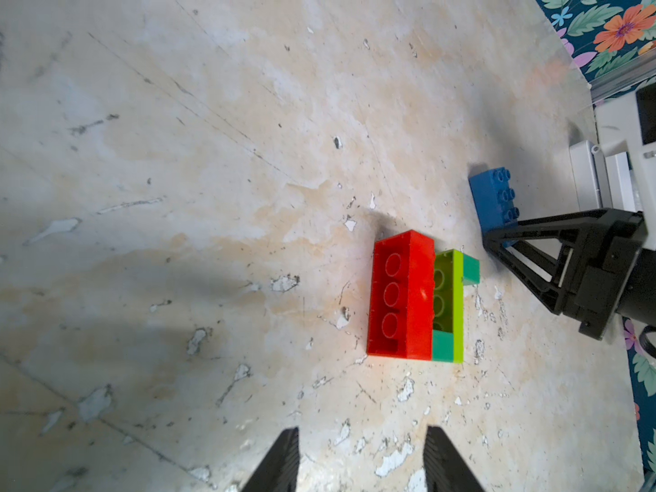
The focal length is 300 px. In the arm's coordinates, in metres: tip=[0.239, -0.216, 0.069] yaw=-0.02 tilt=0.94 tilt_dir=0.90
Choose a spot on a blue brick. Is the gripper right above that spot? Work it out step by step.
Blue brick: pixel (494, 195)
Where the gripper would land: (285, 413)
Offset right in the picture ≈ 0.170 m
Offset up in the picture ≈ 0.146 m
Picture right, in the arm's axes = (cos(yaw), sin(yaw)) = (cos(-0.02), sin(-0.02)) = (1.000, -0.020)
Picture up, in the arm's axes = (-sin(yaw), cos(yaw)) = (0.020, 1.000)
Move = offset right × picture right + offset up × picture up = 0.170 × (1.000, -0.020) + 0.146 × (0.020, 1.000) = (0.173, 0.143) m
Goal = tip + move = (0.239, -0.216) + (0.173, 0.143) = (0.412, -0.073) m
Distance to move = √(0.173² + 0.143²) = 0.224 m
Lined up (within 0.02 m)? 0.224 ≥ 0.02, so no
